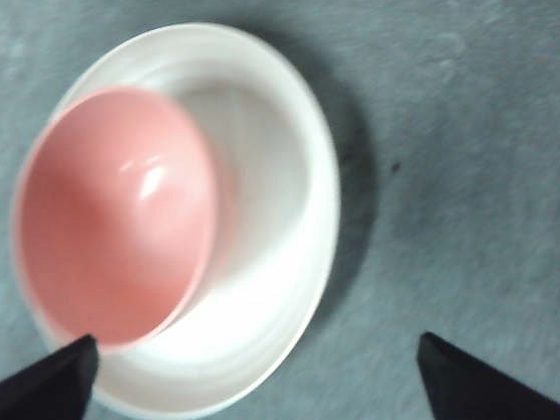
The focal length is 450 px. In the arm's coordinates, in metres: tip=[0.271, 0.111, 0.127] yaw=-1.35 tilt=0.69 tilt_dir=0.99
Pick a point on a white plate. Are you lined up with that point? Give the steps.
White plate: at (256, 109)
Where the gripper would land if lowered vertically: (367, 324)
Gap right in the image ≈ -0.057 m
Gap up in the image ≈ 0.111 m
Image right, in the arm's axes = (cos(yaw), sin(yaw)) = (cos(-1.35), sin(-1.35)) = (0.219, -0.976)
Image up, in the arm's axes = (-sin(yaw), cos(yaw)) = (0.976, 0.219)
Move = gap right × image right + gap up × image up = -0.057 × (0.219, -0.976) + 0.111 × (0.976, 0.219) = (0.096, 0.080) m
New position = tip + move = (0.271, 0.111) + (0.096, 0.080) = (0.367, 0.191) m
Distance to move = √(0.096² + 0.080²) = 0.125 m
Lined up (within 0.02 m)? 0.125 ≥ 0.02, so no
